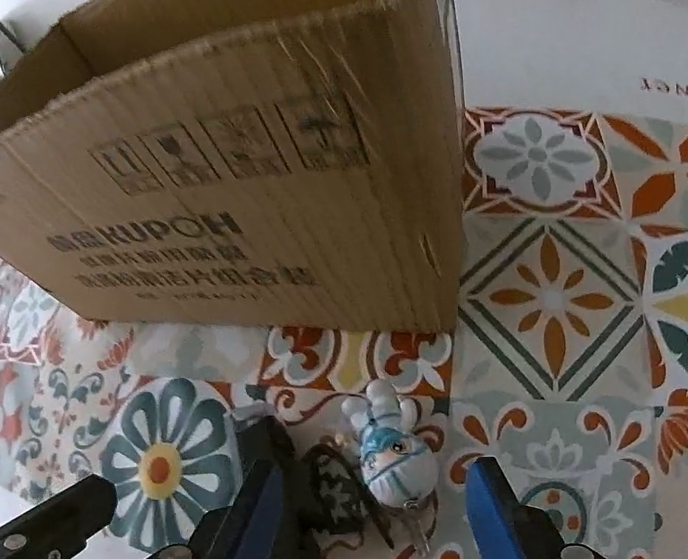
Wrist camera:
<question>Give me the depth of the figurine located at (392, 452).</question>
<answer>Approximately 5.8 in.</answer>
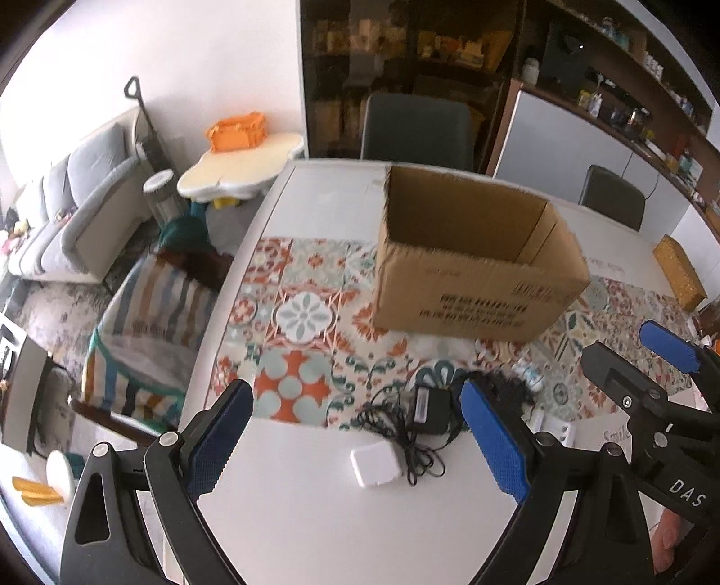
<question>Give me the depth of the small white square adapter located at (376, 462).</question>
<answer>Approximately 9.5 in.</answer>
